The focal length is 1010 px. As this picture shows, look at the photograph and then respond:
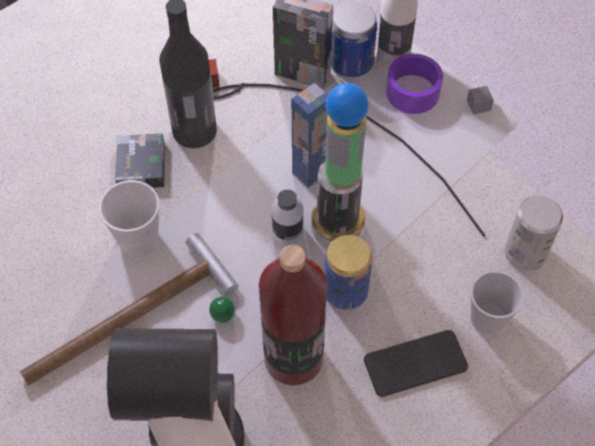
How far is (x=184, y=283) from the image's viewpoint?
1.54 metres

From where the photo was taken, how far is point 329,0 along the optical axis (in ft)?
9.26

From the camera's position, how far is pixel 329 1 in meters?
2.82

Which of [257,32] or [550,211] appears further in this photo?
[257,32]

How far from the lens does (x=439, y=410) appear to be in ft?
4.79

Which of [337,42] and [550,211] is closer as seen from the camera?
[550,211]

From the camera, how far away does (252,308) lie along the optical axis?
1.54 metres

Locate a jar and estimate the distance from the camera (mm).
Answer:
(353,39), 1685 mm

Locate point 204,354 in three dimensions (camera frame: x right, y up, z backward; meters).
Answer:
(-0.092, -0.132, -1.015)

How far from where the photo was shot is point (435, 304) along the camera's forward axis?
5.071 feet

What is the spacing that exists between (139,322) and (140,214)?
17.8 cm

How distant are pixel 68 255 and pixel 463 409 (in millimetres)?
649

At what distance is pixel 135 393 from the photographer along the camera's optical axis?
39.71 inches

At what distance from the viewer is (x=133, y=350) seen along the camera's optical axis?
40.04 inches

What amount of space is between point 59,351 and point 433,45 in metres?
1.60

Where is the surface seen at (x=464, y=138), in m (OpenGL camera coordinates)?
(0.280, 0.141, -1.703)

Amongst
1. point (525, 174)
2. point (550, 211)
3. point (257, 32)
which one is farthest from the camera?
point (525, 174)

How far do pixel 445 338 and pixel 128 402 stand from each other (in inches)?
24.77
